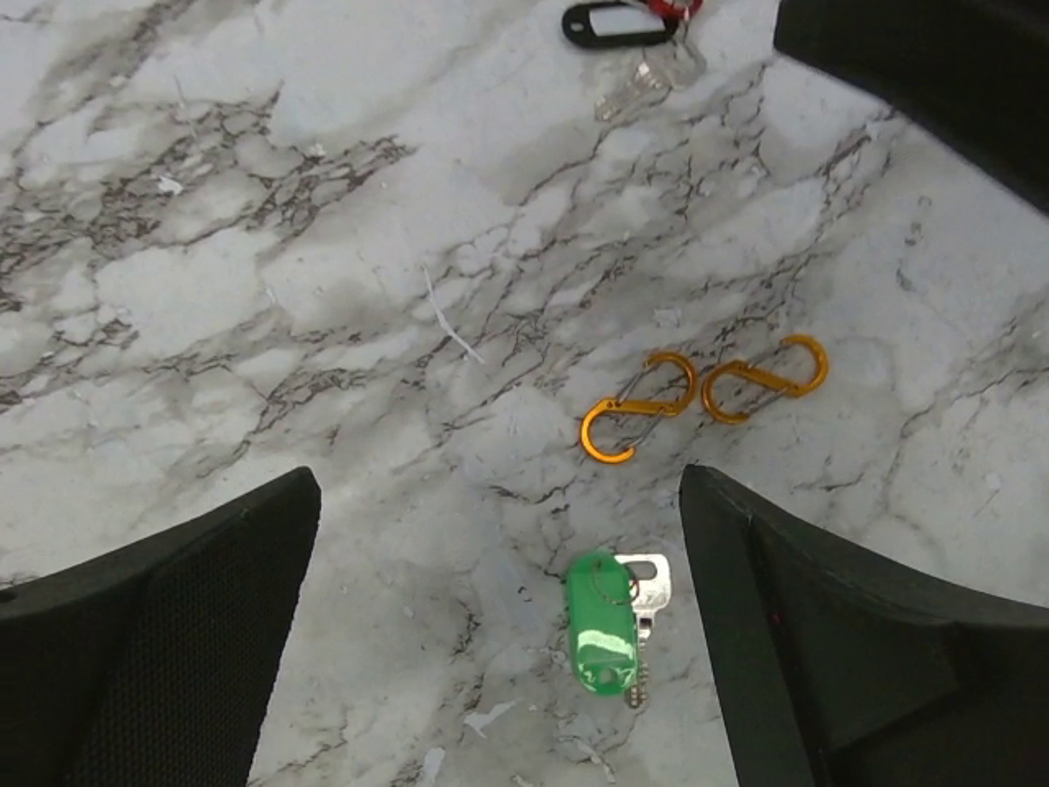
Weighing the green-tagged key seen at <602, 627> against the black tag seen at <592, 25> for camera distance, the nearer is the green-tagged key.
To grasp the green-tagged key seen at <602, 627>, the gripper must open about 23 mm.
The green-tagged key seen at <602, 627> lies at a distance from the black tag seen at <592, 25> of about 234 mm.
